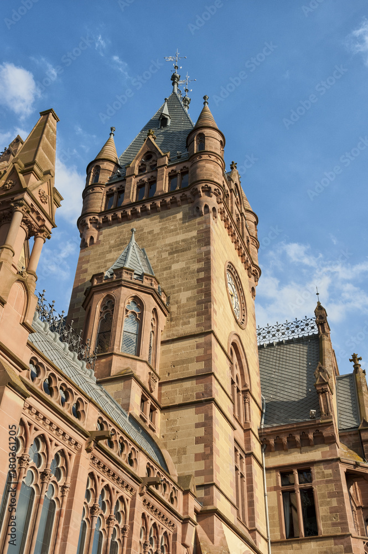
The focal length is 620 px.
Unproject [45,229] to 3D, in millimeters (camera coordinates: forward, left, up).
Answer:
(14039, 3128, 1078)

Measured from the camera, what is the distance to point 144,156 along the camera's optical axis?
113 ft

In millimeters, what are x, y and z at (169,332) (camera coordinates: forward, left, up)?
(25328, 607, -2260)

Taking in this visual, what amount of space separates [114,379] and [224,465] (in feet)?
16.1

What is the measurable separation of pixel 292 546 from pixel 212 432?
23.1ft

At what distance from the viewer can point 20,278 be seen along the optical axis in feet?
40.1

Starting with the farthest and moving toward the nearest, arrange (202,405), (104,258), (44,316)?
(104,258) > (202,405) > (44,316)

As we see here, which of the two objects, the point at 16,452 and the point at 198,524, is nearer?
the point at 16,452

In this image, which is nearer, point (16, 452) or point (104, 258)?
point (16, 452)

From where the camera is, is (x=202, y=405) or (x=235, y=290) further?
(x=235, y=290)

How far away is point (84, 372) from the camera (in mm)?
19094

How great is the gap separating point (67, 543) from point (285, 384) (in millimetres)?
21776

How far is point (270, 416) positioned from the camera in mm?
29516

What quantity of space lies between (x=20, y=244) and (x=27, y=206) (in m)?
0.91

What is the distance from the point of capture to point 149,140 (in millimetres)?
34750

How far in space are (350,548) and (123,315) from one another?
40.0 feet

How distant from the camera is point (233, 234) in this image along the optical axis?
32250 millimetres

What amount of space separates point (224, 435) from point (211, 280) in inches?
256

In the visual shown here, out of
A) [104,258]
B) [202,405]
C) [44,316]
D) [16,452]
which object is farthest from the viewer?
[104,258]

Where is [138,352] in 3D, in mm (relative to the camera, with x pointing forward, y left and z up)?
(23156, 1686, -2785)

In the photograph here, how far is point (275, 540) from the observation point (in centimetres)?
2502

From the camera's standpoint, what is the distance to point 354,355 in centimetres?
3391

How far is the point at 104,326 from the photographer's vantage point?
24156mm
